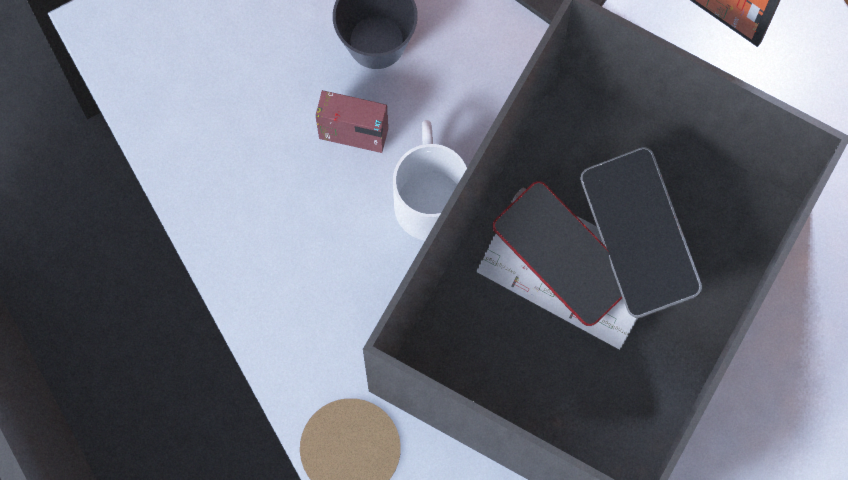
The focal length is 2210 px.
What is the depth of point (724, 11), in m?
2.210
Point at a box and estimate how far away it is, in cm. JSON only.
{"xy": [352, 121], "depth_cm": 221.6}
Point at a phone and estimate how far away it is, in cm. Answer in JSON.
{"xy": [560, 252], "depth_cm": 217.7}
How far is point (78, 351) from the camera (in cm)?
292.1
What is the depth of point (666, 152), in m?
2.291
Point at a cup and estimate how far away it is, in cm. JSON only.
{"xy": [375, 29], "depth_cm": 232.3}
